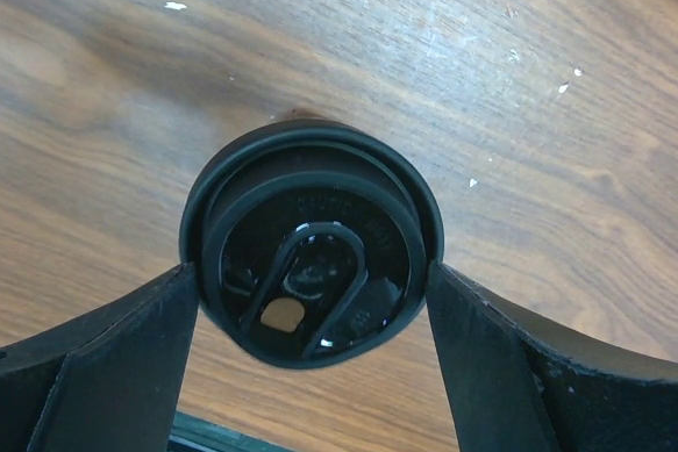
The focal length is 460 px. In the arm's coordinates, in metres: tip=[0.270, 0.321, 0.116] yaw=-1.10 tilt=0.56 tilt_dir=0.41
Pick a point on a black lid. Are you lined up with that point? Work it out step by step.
Black lid: pixel (312, 230)
Spot straight below the gripper: (310, 272)
Error right in the picture ≈ 0.000 m
Error up in the picture ≈ 0.016 m
Picture right, in the arm's axes = (cos(yaw), sin(yaw)) = (cos(-1.10), sin(-1.10)) = (0.454, -0.891)
Picture up, in the arm's axes = (-sin(yaw), cos(yaw)) = (0.891, 0.454)
Move = error right × picture right + error up × picture up = 0.000 × (0.454, -0.891) + 0.016 × (0.891, 0.454) = (0.014, 0.007) m
New position = tip + move = (0.270, 0.321) + (0.014, 0.007) = (0.284, 0.328) m
Distance to move = √(0.014² + 0.007²) = 0.016 m
Lined up (within 0.02 m)? 0.016 < 0.02, so yes
